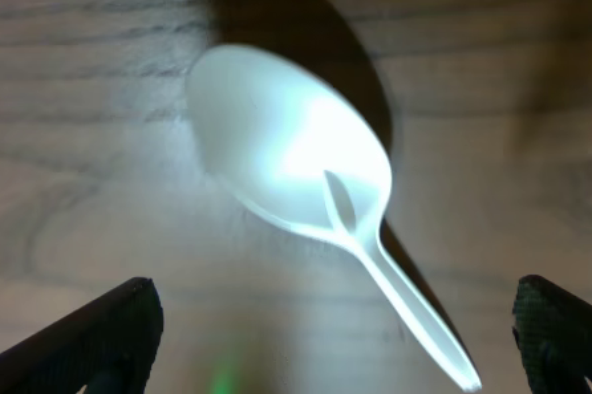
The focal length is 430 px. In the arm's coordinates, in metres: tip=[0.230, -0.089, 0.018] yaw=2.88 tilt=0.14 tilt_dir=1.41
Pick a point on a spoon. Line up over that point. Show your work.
Spoon: pixel (294, 154)
Going straight down, the gripper lands at: (327, 239)
Error right in the picture ≈ -0.008 m
Error up in the picture ≈ 0.026 m
Picture right, in the arm's axes = (cos(yaw), sin(yaw)) = (cos(2.88), sin(2.88)) = (-0.966, 0.259)
Picture up, in the arm's axes = (-sin(yaw), cos(yaw)) = (-0.259, -0.966)
Move = error right × picture right + error up × picture up = -0.008 × (-0.966, 0.259) + 0.026 × (-0.259, -0.966) = (0.001, -0.027) m
Goal = tip + move = (0.230, -0.089) + (0.001, -0.027) = (0.231, -0.116) m
Distance to move = √(0.001² + (-0.027)²) = 0.027 m
Lined up before the move (within 0.02 m)? 0.027 ≥ 0.02, so no
